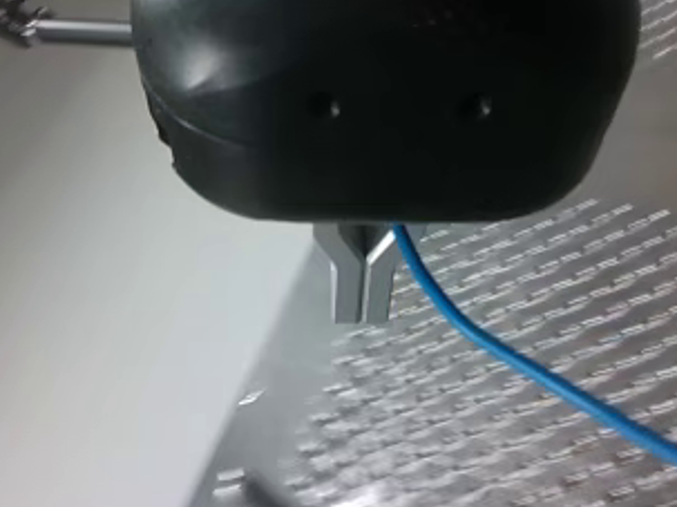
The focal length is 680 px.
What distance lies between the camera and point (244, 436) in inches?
15.58

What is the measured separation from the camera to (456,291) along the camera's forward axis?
1.353ft

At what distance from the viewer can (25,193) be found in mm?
594

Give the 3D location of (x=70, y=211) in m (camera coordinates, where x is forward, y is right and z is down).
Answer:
(0.564, -0.225, -0.036)

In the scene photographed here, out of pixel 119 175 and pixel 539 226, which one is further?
pixel 119 175

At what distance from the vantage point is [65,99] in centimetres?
66.5

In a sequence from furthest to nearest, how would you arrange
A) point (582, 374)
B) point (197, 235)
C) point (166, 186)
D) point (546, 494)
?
point (166, 186), point (197, 235), point (582, 374), point (546, 494)

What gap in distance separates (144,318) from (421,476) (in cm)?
22.7

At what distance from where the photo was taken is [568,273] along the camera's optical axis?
1.307 feet

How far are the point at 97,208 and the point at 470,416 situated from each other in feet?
1.16

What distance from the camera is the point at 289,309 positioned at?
1.444ft

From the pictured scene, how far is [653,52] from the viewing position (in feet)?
1.57

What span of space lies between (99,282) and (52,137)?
0.659ft

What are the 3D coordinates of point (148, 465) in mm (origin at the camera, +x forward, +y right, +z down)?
(404, -115, 128)

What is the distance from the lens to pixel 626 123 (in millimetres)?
450

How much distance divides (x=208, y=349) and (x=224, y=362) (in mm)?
17

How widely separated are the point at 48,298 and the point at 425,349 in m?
0.30

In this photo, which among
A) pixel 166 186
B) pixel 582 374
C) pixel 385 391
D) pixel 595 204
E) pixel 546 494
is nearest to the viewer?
pixel 546 494

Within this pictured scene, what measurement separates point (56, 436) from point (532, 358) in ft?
0.99

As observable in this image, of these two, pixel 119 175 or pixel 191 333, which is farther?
pixel 119 175

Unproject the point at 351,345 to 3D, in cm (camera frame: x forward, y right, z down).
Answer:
(41.1, 0.8, 5.6)

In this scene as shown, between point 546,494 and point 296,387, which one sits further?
point 296,387

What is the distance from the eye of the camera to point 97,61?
695 mm
